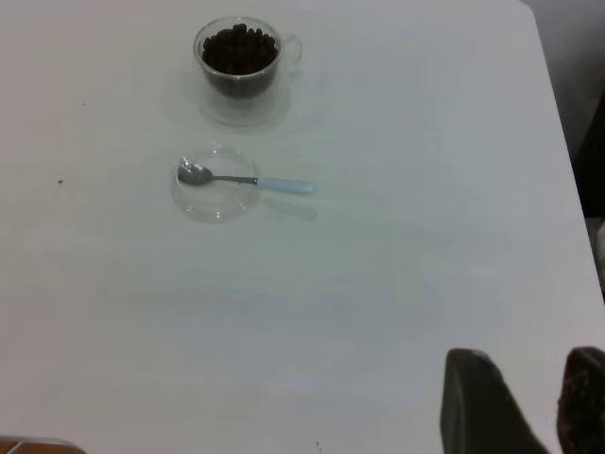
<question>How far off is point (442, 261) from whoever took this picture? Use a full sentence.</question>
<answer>From the viewpoint of this photo, point (442, 261) is 52.5 cm away.</answer>
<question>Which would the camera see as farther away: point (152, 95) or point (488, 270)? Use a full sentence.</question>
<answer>When point (152, 95) and point (488, 270) are compared by camera distance, the farther is point (152, 95).</answer>
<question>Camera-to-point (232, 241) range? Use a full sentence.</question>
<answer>In camera coordinates, point (232, 241) has a depth of 52.9 cm.</answer>
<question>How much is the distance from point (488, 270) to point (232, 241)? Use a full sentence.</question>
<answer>The distance of point (488, 270) from point (232, 241) is about 23.4 cm.</answer>
